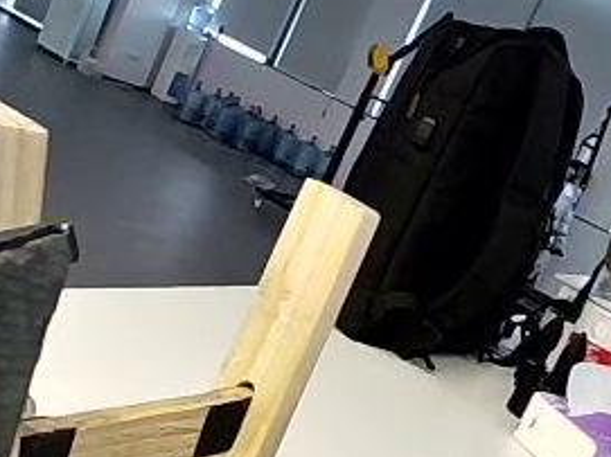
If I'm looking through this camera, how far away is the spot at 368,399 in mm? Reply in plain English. Around 722 millimeters.
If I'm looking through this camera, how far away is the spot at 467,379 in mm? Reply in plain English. Around 945 millimeters.
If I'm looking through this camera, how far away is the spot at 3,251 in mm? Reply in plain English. Around 84 millimeters.
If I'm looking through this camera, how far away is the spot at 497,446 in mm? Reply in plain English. Around 761 millimeters.
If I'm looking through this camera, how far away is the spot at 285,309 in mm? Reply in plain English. Around 285 millimeters.
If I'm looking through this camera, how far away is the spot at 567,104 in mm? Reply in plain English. Around 856 millimeters.
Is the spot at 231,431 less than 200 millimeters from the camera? nope
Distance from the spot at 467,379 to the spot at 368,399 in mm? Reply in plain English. Around 277 millimeters, point to point.
